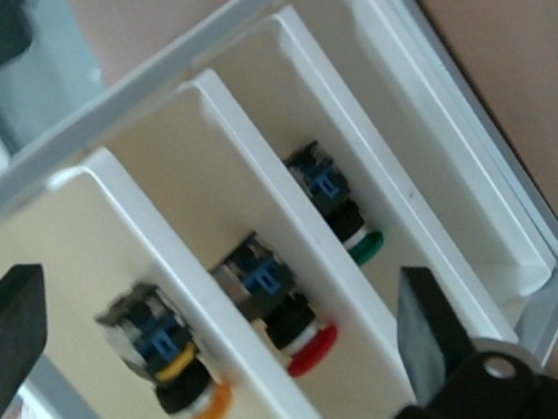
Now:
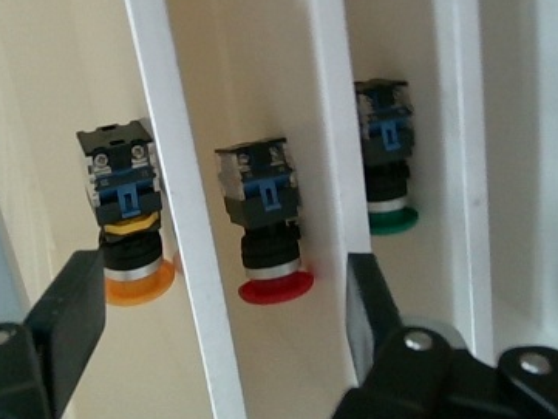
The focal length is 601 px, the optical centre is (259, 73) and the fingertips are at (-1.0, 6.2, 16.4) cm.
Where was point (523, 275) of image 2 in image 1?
[480, 234]
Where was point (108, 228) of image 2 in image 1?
[161, 376]
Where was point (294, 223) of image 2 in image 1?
[296, 292]
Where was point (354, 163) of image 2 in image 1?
[316, 218]
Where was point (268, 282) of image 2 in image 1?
[303, 351]
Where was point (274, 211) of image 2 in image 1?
[277, 290]
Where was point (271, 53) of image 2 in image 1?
[211, 173]
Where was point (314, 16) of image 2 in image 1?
[228, 129]
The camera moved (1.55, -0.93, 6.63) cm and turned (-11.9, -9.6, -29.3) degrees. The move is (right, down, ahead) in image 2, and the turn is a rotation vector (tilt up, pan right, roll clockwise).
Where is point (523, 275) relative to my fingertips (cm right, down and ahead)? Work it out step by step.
Match in image 1: (480, 234)
Lens distortion: small
With the camera's turn undone = (480, 234) rotated by (11.9, 9.6, 29.3) degrees = (502, 229)
Shift in y = 229 − 275 = -46 px
Pixels from centre = 229 − 73 = 156 px
Depth = (focal length × move down − pixels from centre × move ahead) ÷ shift = (601 × (-0.93) − 156 × 6.63) ÷ (-46) = (-558.93 − 1034.28) ÷ (-46) = -1593.21 ÷ (-46) = 34.6 cm
Right of the camera ≈ 15.3 cm
Down from the camera ≈ 11.8 cm
Offset = (right, down, depth) − fingertips = (15.3, 11.8, 34.6) − (-1.0, 6.2, 16.4) = (16.3, 5.6, 18.2) cm
Between the fingers? no
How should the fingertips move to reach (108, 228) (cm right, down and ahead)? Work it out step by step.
Match in image 1: (161, 376)
Lens distortion: small
With the camera's turn undone = (161, 376) rotated by (11.9, 9.6, 29.3) degrees = (169, 178)
Shift in x = 169 − 108 = 61 px
Pixels from centre = 169 − 259 = -90 px
Depth = (focal length × move right − pixels from centre × move ahead) ÷ shift = (601 × 1.55 − (-90) × 6.63) ÷ 61 = (931.55 − (-596.7)) ÷ 61 = 1528.25 ÷ 61 = 25.1 cm
Right of the camera = (x − centre x) × depth ÷ focal length = (108 − 259) × 25.1 ÷ 601 = -6.3 cm
Down from the camera = (y − centre y) × depth ÷ focal length = (228 − 73) × 25.1 ÷ 601 = 6.5 cm
Offset = (right, down, depth) − fingertips = (-6.3, 6.5, 25.1) − (-1.0, 6.2, 16.4) = (-5.3, 0.3, 8.7) cm
Between the fingers? no
